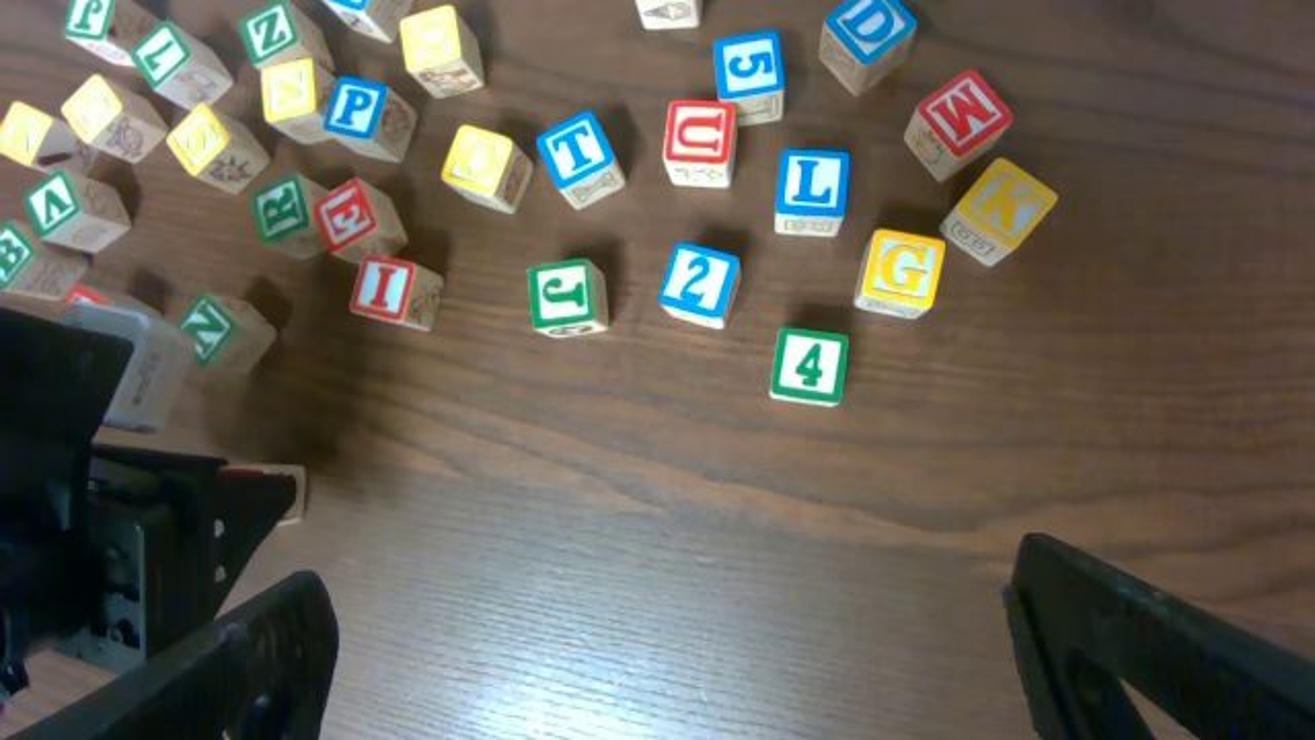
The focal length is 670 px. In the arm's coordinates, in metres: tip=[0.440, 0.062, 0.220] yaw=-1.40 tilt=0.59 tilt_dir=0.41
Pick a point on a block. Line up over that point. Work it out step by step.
Block: pixel (960, 122)
Going straight down, the gripper lands at: (728, 510)
Offset right in the picture: about 0.103 m
Offset up in the picture: about 0.168 m
Picture right, in the arm's axes = (cos(yaw), sin(yaw)) = (cos(-1.40), sin(-1.40)) = (0.170, -0.985)
Picture up, in the arm's axes = (-sin(yaw), cos(yaw)) = (0.985, 0.170)
Move = offset right * picture right + offset up * picture up = 0.103 * (0.170, -0.985) + 0.168 * (0.985, 0.170) = (0.183, -0.073) m
New position = tip + move = (0.440, 0.062) + (0.183, -0.073) = (0.623, -0.011) m
Length of the move = sqrt(0.183^2 + (-0.073)^2) = 0.197 m
Lined up before moving (within 0.02 m)? 0.197 >= 0.02, so no
